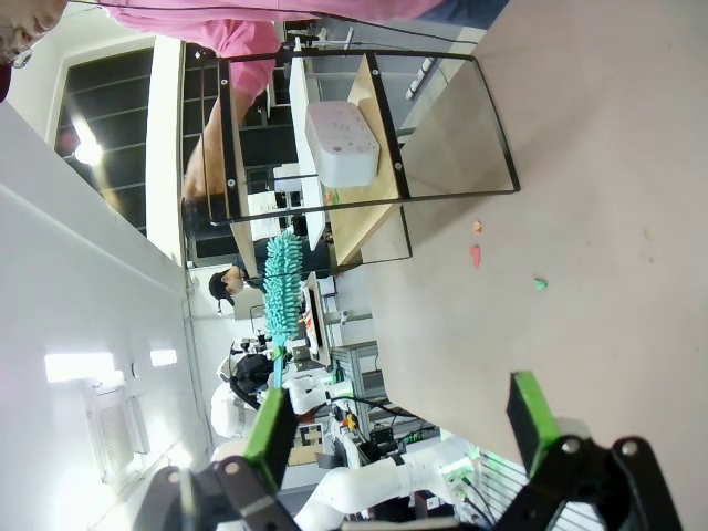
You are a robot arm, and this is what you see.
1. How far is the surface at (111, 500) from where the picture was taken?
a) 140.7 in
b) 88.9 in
b
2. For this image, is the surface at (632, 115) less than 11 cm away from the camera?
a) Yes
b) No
b
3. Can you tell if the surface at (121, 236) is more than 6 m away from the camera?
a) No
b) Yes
a
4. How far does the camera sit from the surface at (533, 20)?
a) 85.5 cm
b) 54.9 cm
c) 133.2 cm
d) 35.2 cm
d
